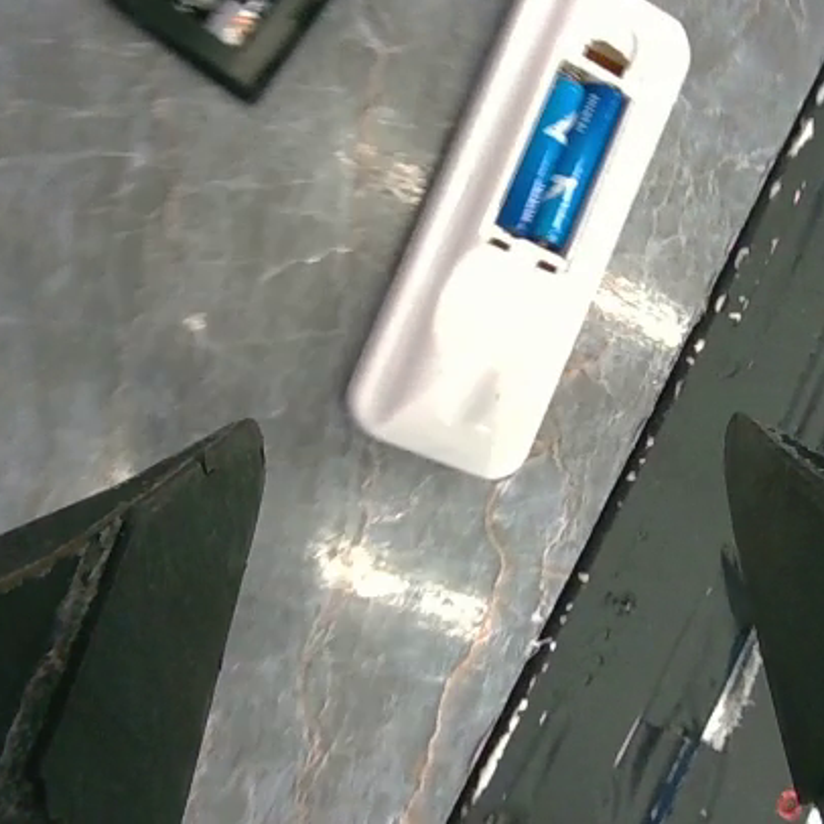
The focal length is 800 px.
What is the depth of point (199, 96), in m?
0.19
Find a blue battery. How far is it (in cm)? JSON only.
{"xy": [561, 112], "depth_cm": 19.9}
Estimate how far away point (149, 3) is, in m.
0.18
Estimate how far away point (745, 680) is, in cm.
24.8
